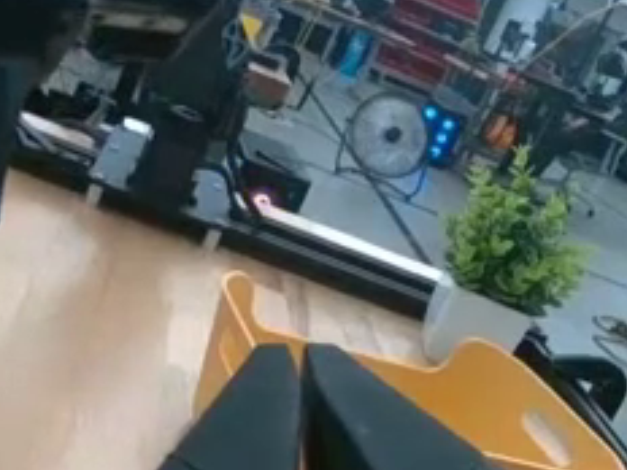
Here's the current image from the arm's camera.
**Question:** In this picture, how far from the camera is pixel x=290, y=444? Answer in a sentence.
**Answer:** I'd say 3.1 in.

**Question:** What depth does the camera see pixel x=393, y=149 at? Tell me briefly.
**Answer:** Around 163.2 in.

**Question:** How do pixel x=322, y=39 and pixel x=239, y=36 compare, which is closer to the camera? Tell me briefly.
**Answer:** Closer: pixel x=239, y=36

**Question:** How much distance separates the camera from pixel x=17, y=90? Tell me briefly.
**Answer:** Looks like 11.0 in.

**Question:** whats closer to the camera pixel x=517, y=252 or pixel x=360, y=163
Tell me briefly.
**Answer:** Pixel x=517, y=252.

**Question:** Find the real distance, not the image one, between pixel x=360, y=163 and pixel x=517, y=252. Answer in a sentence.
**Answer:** It comes to 134.0 in.

